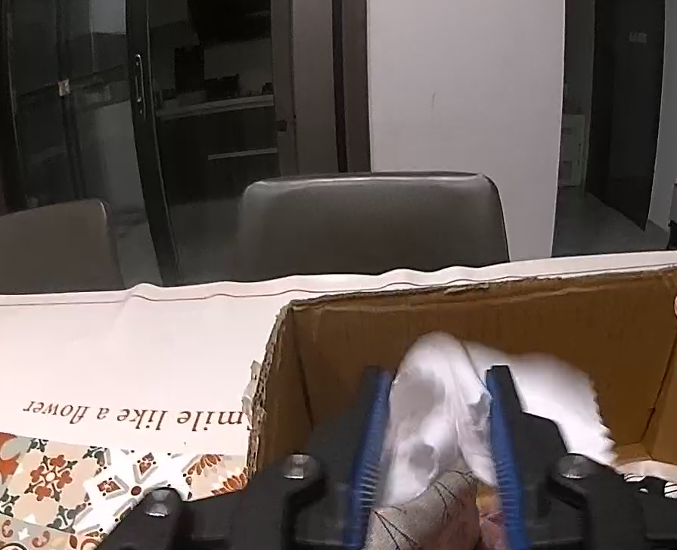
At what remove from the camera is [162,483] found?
30.5 centimetres

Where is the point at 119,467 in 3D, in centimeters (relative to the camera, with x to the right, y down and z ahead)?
(-18.1, 14.9, 31.8)

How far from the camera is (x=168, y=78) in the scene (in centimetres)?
322.9

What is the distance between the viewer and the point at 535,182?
1316 mm

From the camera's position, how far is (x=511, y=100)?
1213 mm

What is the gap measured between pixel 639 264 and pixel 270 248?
19.45 inches

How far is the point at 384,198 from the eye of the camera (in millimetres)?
599

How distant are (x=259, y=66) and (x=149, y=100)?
6.635 ft

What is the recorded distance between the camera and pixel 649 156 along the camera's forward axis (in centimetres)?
226.5

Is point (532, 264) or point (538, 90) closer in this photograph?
point (532, 264)

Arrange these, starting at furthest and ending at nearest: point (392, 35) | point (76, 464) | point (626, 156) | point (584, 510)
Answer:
1. point (626, 156)
2. point (392, 35)
3. point (76, 464)
4. point (584, 510)

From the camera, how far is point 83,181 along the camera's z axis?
1.510 m

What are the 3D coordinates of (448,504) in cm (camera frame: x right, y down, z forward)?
(3.9, 8.9, 16.1)

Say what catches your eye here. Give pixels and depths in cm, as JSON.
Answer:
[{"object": "open box", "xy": [661, 345], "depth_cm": 22.6}]

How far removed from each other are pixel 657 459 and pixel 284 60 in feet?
4.956

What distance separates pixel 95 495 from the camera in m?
0.292

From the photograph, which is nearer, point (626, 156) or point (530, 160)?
point (530, 160)

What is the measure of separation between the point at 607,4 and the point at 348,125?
2565 mm
